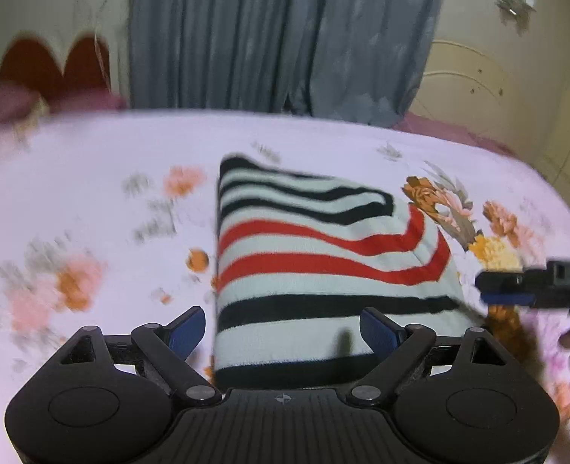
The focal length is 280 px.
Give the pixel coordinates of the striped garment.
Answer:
[321,261]

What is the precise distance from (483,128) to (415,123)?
711 mm

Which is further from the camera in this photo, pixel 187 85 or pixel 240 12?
pixel 187 85

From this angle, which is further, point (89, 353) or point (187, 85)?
point (187, 85)

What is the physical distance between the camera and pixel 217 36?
1.131 meters

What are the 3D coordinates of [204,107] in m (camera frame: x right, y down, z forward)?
(-0.431, -0.673, 1.384)

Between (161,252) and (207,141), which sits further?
(207,141)

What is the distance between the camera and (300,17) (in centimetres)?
107.5

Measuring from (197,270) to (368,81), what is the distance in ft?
4.806

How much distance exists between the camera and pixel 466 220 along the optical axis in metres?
0.369

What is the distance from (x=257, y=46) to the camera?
1201 mm

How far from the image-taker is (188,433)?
0.044m

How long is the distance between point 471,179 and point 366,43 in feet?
3.699

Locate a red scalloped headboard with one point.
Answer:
[53,64]

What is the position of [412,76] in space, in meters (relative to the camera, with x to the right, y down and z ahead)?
(0.701, -0.861, 1.268)

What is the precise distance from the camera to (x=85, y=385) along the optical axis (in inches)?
2.01

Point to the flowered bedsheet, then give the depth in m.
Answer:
[94,178], 0.312 m

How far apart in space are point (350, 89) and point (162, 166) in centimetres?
130.7

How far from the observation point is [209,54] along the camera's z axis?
1.190m

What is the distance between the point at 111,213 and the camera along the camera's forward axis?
273 millimetres
